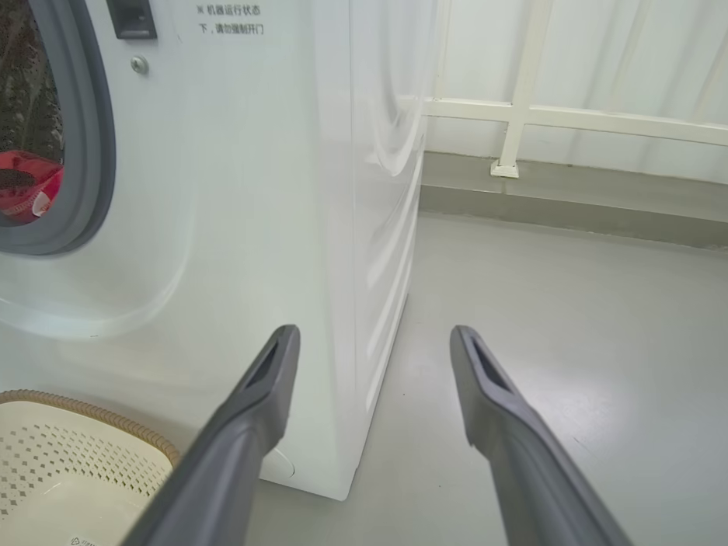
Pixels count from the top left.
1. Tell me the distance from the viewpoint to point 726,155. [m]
1.045 m.
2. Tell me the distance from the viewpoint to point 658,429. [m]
0.527 m.
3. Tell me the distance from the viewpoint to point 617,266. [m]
0.874 m.
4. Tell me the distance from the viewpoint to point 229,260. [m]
0.239 m.
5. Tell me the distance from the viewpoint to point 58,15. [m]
0.197 m.
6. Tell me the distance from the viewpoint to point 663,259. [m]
0.893 m.
